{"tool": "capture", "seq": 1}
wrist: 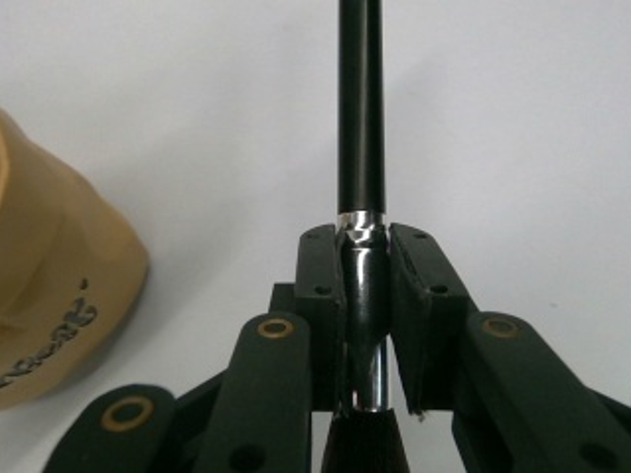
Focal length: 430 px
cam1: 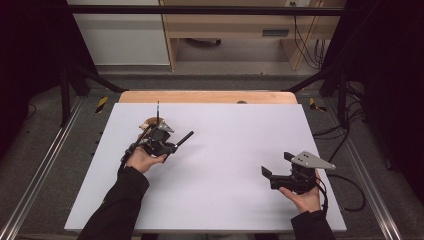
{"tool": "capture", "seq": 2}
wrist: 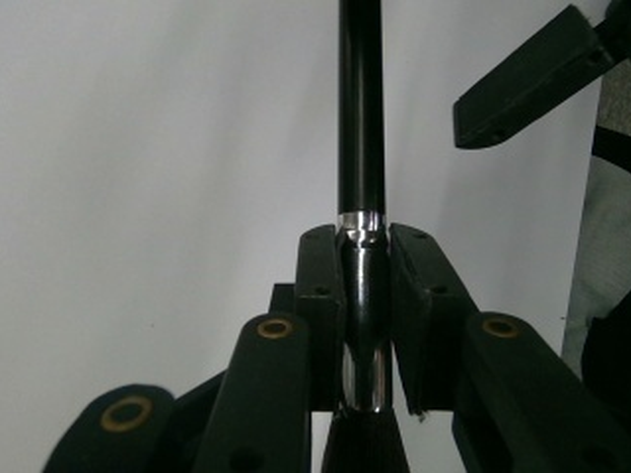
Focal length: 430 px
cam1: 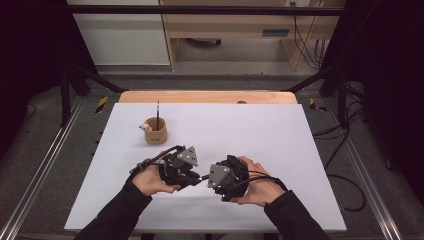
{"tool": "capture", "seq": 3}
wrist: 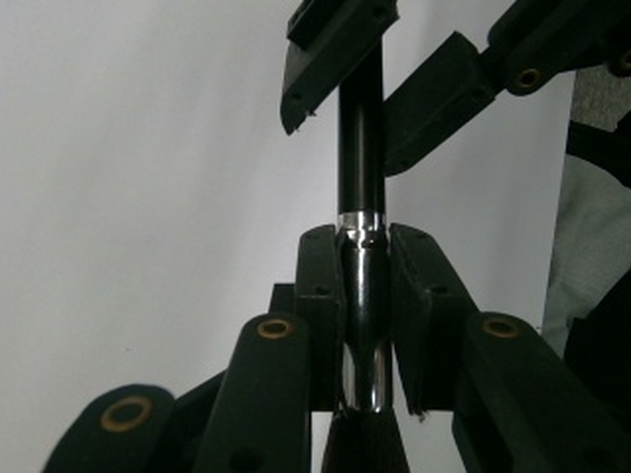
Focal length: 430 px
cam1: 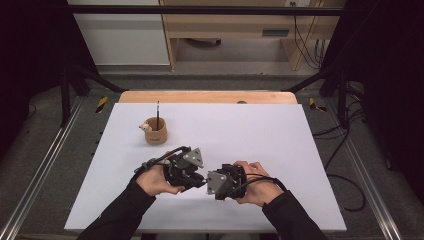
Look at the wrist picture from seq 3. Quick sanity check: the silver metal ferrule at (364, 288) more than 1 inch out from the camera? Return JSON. {"estimate": true}
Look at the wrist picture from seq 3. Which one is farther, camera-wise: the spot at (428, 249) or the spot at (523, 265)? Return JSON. {"estimate": "spot at (523, 265)"}
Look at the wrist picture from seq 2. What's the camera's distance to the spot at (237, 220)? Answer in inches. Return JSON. {"estimate_in": 8.3}
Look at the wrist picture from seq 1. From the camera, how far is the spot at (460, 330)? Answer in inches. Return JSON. {"estimate_in": 2.9}
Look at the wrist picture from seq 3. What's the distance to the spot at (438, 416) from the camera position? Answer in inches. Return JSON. {"estimate_in": 7.5}
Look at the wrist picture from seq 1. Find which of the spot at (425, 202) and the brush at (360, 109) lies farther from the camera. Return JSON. {"estimate": "spot at (425, 202)"}
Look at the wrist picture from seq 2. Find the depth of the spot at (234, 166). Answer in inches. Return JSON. {"estimate_in": 8.5}
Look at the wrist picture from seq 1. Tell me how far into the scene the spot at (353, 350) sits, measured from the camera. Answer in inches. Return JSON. {"estimate_in": 3.4}
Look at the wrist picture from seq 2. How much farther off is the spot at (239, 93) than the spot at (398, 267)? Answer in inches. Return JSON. {"estimate_in": 5.7}
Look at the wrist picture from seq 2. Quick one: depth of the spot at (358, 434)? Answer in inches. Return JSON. {"estimate_in": 3.2}
